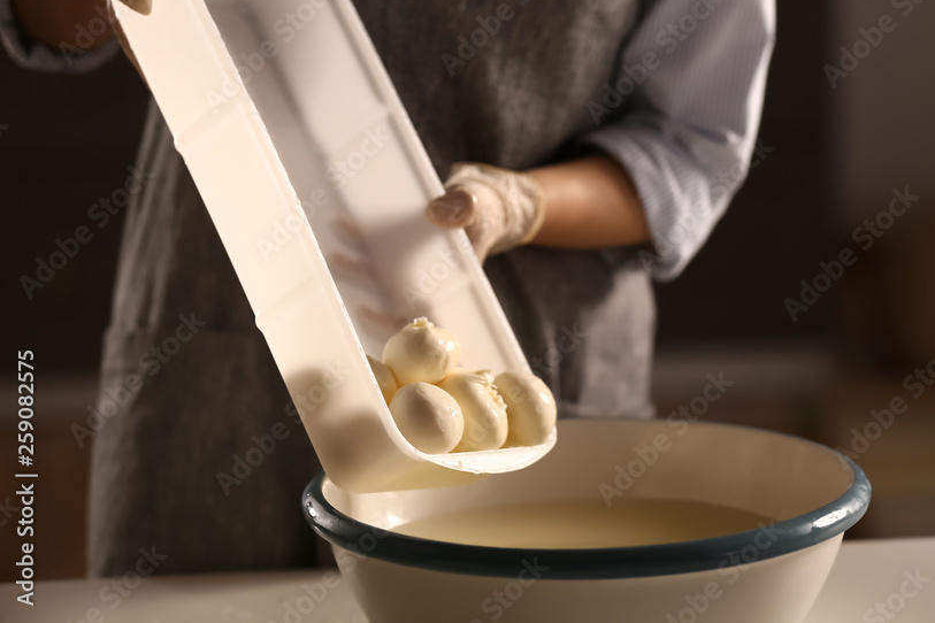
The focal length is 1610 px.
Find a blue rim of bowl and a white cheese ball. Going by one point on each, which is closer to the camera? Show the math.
Blue rim of bowl: pixel (591, 558), depth: about 78.1 cm
White cheese ball: pixel (477, 409), depth: about 94.2 cm
Comparison: 78.1 < 94.2
Answer: blue rim of bowl
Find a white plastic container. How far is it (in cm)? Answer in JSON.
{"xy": [312, 186], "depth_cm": 105.4}
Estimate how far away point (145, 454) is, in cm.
130.7
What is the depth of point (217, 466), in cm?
130.3
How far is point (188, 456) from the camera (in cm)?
130.6
